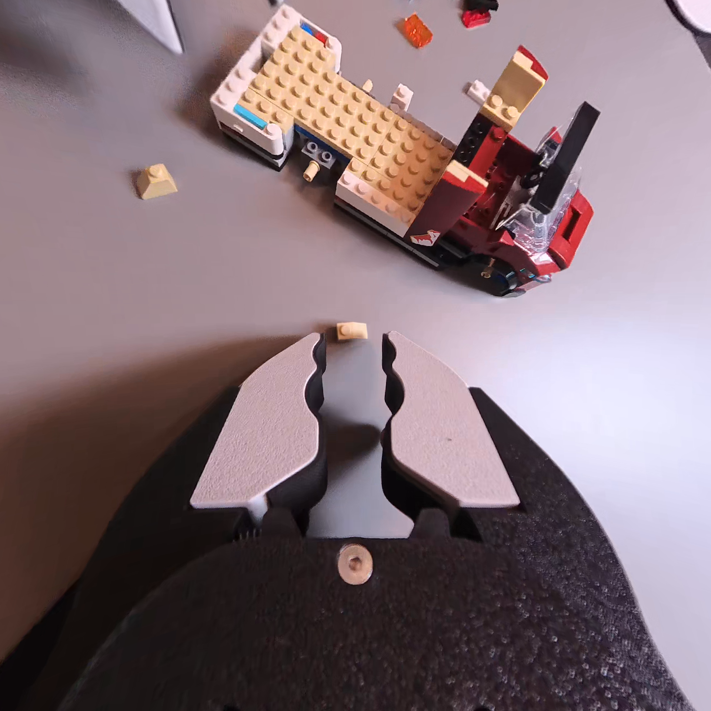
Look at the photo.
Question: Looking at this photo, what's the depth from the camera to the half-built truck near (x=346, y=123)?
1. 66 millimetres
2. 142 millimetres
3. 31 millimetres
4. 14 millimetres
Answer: 2. 142 millimetres

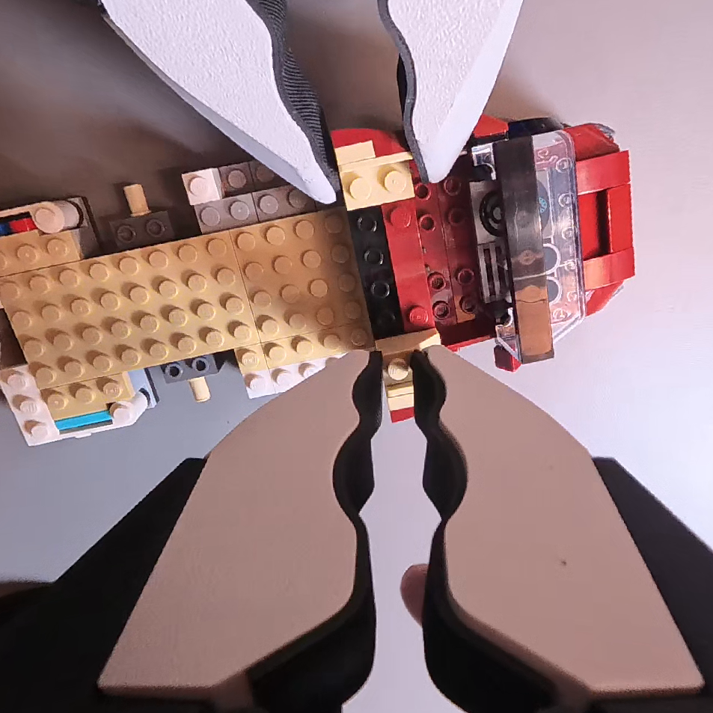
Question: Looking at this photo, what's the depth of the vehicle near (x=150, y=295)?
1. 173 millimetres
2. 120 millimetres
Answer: 1. 173 millimetres

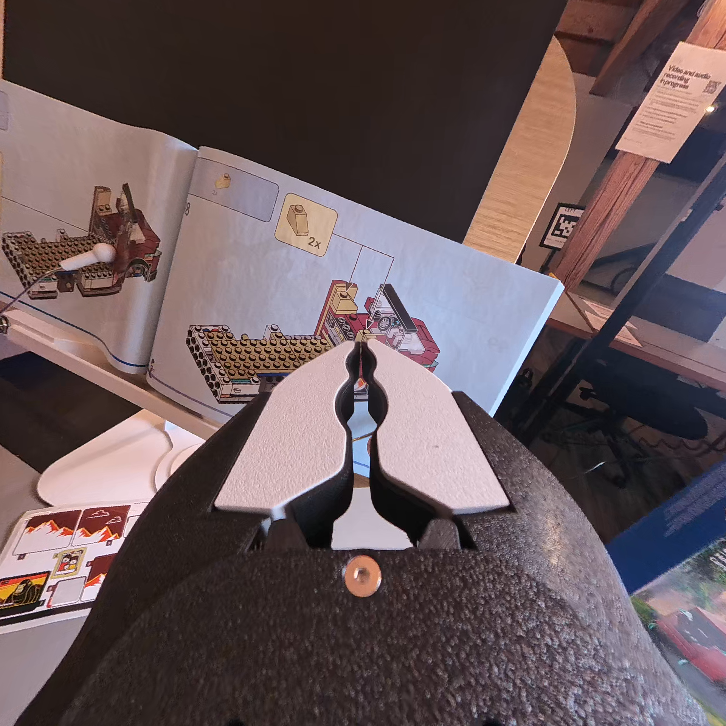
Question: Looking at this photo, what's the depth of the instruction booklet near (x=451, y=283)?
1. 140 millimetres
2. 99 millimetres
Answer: 1. 140 millimetres

